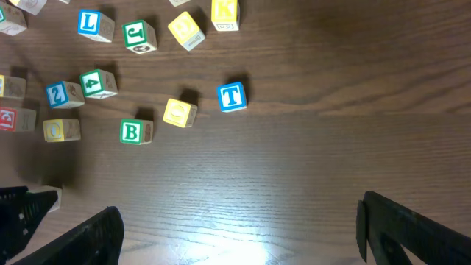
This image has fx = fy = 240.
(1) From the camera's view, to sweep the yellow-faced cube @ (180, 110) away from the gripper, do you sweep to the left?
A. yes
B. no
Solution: A.
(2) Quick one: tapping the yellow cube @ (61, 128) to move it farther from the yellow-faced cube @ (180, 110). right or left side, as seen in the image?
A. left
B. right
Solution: B.
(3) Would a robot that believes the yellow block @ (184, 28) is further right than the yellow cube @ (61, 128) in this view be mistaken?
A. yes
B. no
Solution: B.
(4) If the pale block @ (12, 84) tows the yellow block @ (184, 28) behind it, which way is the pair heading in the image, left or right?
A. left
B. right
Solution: A.
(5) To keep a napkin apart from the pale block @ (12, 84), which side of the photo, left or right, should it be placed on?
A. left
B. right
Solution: B.
